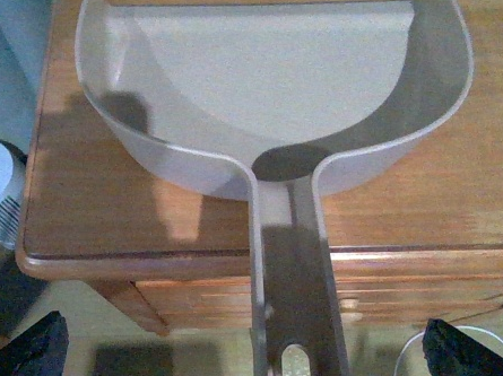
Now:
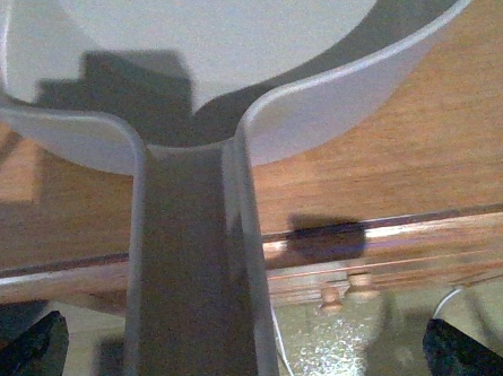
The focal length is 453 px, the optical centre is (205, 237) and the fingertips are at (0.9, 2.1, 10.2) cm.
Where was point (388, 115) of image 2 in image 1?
[391, 176]
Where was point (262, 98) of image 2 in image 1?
[327, 159]
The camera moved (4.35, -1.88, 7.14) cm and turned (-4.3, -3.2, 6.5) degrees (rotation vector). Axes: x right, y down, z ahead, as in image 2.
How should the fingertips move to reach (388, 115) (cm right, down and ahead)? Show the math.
Match in image 1: (391, 176)
Lens distortion: small
Corrected for the turn = (391, 176) rotated by (4.3, 3.2, -6.5) degrees = (414, 116)
Parallax in x = 414 − 388 = 26 px
Pixels from centre = 414 − 205 = 209 px
Depth = (focal length × move right − pixels from centre × move ahead) ÷ parallax = (453 × 4.35 − 209 × 7.14) ÷ 26 = (1970.55 − 1492.26) ÷ 26 = 478.29 ÷ 26 = 18.4 cm
Right of the camera = (x − centre x) × depth ÷ focal length = (388 − 205) × 18.4 ÷ 453 = 7.4 cm
Down from the camera = (y − centre y) × depth ÷ focal length = (115 − 237) × 18.4 ÷ 453 = -5.0 cm
From the fingertips = (right, down, depth) − fingertips = (7.4, -5.0, 18.4) − (0.9, 2.1, 10.2) = (6.5, -7.1, 8.2) cm
If I closed now, would that point be between the fingertips? no
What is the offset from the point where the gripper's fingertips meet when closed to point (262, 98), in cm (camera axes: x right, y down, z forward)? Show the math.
Match in image 1: (327, 159)
Lens distortion: small
Corrected for the turn = (327, 159) rotated by (4.3, 3.2, -6.5) degrees = (345, 107)
Parallax in x = 345 − 262 = 83 px
Pixels from centre = 345 − 205 = 140 px
Depth = (focal length × move right − pixels from centre × move ahead) ÷ parallax = (453 × 4.35 − 140 × 7.14) ÷ 83 = (1970.55 − 999.6) ÷ 83 = 970.95 ÷ 83 = 11.7 cm
Right of the camera = (x − centre x) × depth ÷ focal length = (262 − 205) × 11.7 ÷ 453 = 1.5 cm
Down from the camera = (y − centre y) × depth ÷ focal length = (98 − 237) × 11.7 ÷ 453 = -3.6 cm
From the fingertips = (right, down, depth) − fingertips = (1.5, -3.6, 11.7) − (0.9, 2.1, 10.2) = (0.6, -5.7, 1.5) cm
If I closed now, would that point be between the fingertips? no
